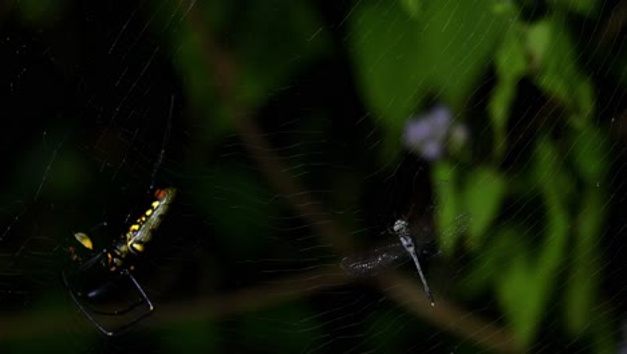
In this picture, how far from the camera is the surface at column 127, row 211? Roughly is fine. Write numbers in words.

fifty-eight centimetres

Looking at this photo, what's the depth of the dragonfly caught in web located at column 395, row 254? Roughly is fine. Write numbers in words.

sixty centimetres

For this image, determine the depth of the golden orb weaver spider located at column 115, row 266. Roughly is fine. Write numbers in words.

fifty-eight centimetres

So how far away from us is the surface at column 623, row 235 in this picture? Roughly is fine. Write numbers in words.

sixty-one centimetres

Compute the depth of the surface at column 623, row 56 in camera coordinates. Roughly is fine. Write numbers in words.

fifty-six centimetres

